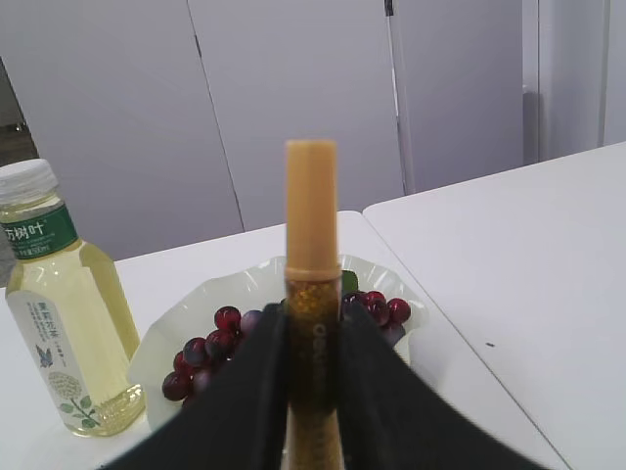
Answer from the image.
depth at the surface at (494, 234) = 0.562 meters.
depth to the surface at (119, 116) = 1.077 meters.
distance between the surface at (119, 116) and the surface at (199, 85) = 0.190 meters.
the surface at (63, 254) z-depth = 0.333 meters.
